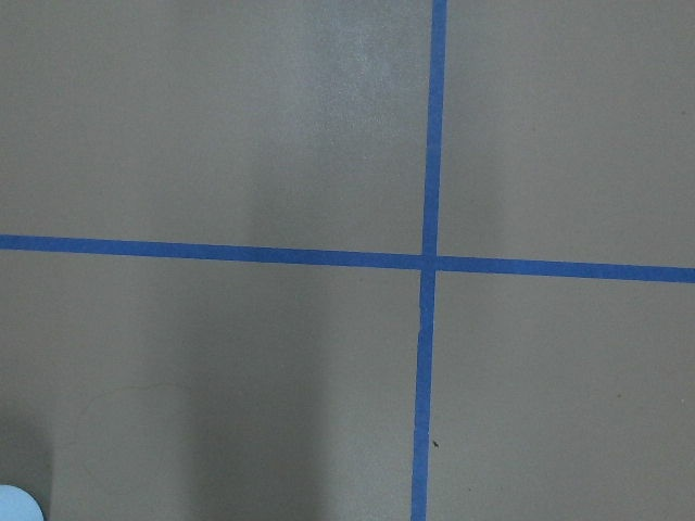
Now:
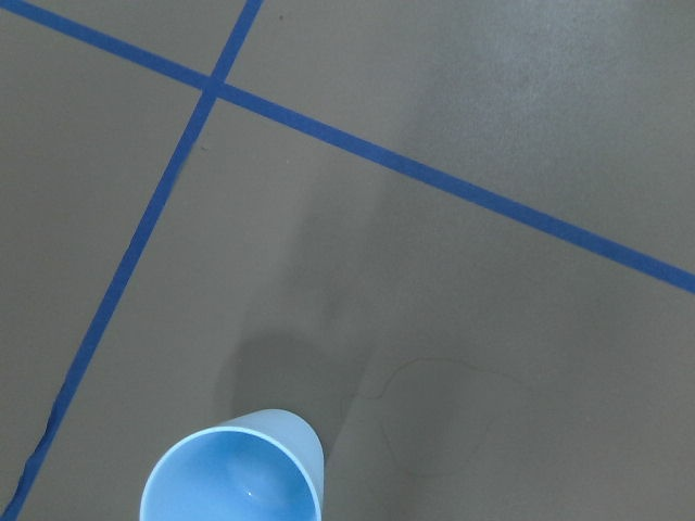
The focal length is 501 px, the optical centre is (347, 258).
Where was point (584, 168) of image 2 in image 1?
[170, 194]
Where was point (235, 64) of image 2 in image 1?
out of view
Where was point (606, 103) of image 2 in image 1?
[170, 136]
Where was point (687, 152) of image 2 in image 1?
[245, 152]
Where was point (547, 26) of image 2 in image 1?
[104, 89]
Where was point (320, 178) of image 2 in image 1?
out of view
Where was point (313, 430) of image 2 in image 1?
[27, 491]
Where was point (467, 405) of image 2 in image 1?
[143, 420]
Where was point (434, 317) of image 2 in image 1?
[93, 359]
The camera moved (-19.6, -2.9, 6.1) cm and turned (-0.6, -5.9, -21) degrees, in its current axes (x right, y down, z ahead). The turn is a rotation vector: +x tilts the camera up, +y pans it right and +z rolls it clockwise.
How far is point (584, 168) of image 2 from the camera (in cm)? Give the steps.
Match in image 1: (170, 194)
Lens distortion: small
Corrected for the turn = (170, 194) rotated by (0.6, 5.9, 21) degrees = (259, 142)
Disparity in x = 259 - 584 = -325 px
Pixels from centre = 259 - 347 = -88 px
Depth = (focal length * move right - pixels from centre * move ahead) / disparity = (501 * (-19.6) - (-88) * 6.1) / (-325) = (-9819.6 - (-536.8)) / (-325) = -9282.8 / (-325) = 28.6 cm
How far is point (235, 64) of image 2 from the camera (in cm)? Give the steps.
Match in image 1: out of view, so can't triangulate
Estimated depth: about 31.1 cm
